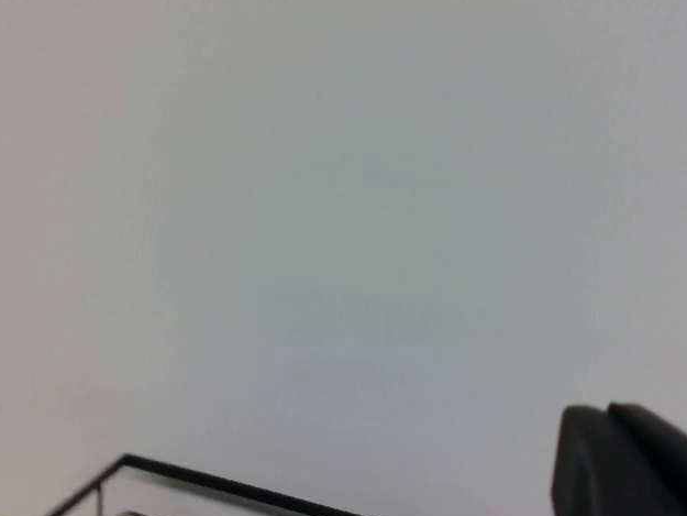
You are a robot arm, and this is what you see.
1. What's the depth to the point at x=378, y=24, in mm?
417
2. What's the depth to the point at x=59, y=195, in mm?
521
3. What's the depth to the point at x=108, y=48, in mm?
473
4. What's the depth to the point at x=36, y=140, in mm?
509
